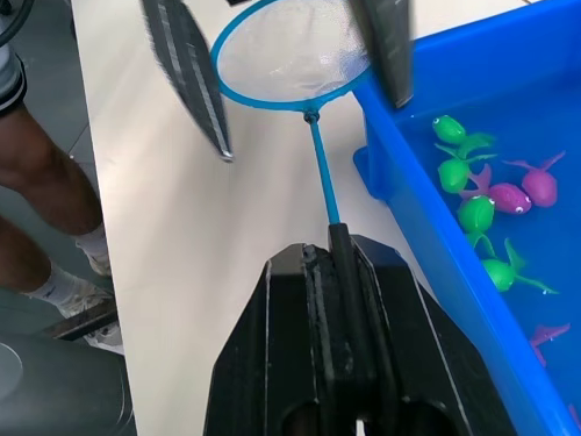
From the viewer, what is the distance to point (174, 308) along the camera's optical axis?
0.280 m

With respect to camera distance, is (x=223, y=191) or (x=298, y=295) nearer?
(x=298, y=295)

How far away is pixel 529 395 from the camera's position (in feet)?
0.482

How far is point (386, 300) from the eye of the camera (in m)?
0.067

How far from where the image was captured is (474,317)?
18.0cm

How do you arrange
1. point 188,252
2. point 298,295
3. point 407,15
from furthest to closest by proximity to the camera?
point 188,252
point 407,15
point 298,295

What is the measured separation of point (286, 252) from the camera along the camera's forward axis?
3.28 inches

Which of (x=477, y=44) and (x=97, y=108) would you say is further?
(x=97, y=108)

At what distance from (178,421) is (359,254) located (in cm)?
20.6

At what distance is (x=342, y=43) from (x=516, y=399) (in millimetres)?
139

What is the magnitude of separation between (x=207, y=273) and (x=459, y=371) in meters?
0.243

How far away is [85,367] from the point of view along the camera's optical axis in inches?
15.60

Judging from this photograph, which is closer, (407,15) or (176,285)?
(407,15)

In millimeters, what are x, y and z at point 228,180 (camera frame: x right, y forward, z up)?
(-45, 329, 27)

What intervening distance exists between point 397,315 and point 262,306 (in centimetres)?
2.0

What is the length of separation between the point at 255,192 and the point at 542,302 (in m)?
0.188

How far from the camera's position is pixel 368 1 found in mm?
133

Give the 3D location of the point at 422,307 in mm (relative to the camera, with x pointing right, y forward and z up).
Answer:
(19, 67, -13)

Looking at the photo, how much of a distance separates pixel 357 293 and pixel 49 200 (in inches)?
35.05

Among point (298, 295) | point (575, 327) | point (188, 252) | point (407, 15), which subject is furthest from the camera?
point (188, 252)

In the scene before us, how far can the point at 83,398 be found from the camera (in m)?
0.382

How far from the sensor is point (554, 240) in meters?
0.241

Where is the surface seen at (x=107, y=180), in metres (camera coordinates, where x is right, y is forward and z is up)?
(-0.139, 0.346, 0.028)
